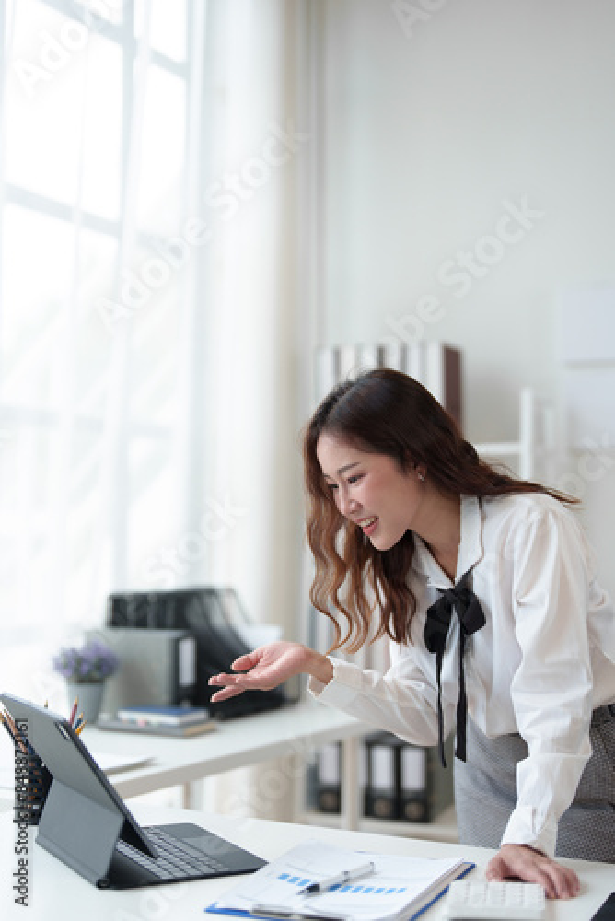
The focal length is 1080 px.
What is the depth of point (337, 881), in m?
1.297
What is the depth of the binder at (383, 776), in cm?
312.9
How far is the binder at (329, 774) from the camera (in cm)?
326.3
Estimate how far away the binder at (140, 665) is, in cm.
263.9
